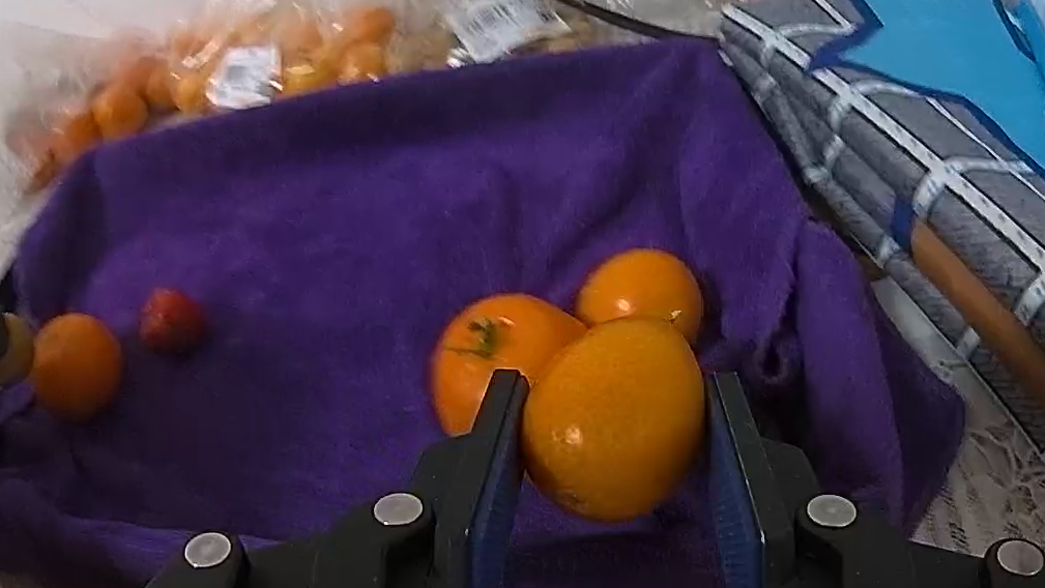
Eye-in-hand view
The estimated width of the orange at (616, 412) is 3.0cm.
